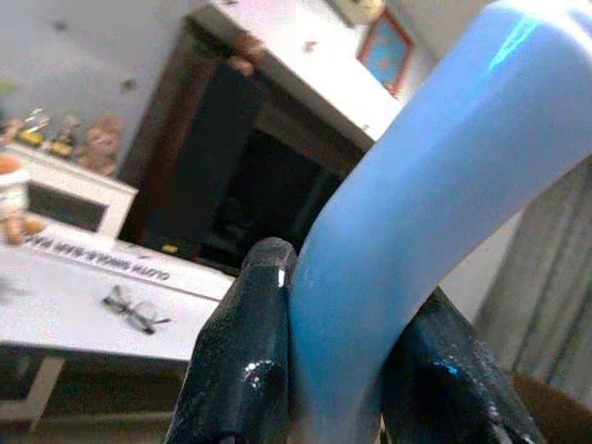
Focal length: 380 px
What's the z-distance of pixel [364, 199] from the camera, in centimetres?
6.0 cm.
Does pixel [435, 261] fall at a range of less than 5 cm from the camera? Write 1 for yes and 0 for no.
0
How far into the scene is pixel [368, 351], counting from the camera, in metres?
0.063 m.
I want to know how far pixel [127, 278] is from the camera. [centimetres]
85.9 cm.
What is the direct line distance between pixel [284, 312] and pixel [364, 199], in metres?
0.024 m.
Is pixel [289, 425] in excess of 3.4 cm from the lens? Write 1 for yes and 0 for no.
1
